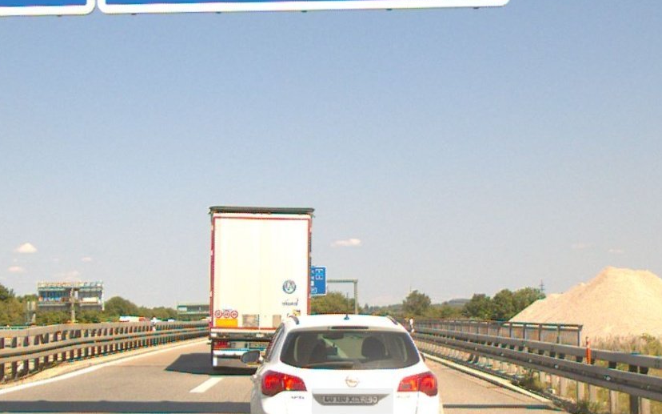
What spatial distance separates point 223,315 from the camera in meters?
31.8

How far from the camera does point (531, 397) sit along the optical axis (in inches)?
902

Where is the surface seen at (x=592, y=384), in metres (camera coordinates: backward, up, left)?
(-22.62, -2.97, -4.58)

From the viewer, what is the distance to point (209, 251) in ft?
104

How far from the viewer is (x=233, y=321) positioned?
3182 centimetres

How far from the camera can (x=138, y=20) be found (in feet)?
55.3

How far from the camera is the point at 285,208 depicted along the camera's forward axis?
32120 mm

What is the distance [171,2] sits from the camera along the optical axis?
55.0ft

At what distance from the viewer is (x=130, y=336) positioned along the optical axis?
1931 inches

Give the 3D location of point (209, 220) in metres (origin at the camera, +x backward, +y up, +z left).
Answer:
(-31.80, -0.33, 3.00)

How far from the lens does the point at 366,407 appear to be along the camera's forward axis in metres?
10.5

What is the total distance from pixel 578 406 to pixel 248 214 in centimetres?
1267

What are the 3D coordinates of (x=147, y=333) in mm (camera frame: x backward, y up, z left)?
(-53955, -5044, 7718)
